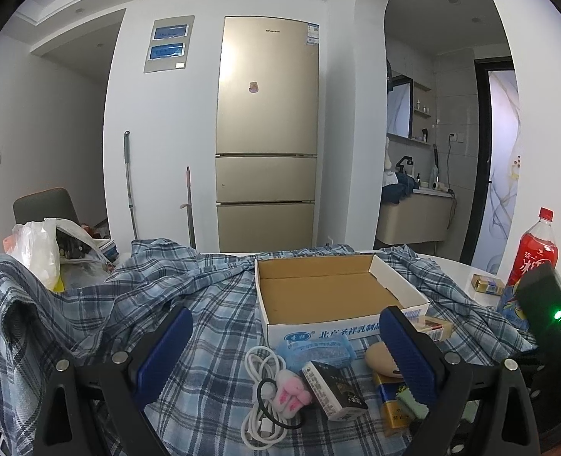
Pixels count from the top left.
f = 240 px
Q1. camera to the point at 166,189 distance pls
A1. Around 154.5 centimetres.

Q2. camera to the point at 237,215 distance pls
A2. Around 121.4 centimetres.

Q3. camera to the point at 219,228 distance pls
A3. Around 121.5 centimetres.

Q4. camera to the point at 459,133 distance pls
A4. Around 157.6 centimetres.

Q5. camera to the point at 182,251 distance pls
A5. Around 49.4 centimetres.

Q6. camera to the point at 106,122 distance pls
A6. Around 128.2 centimetres.

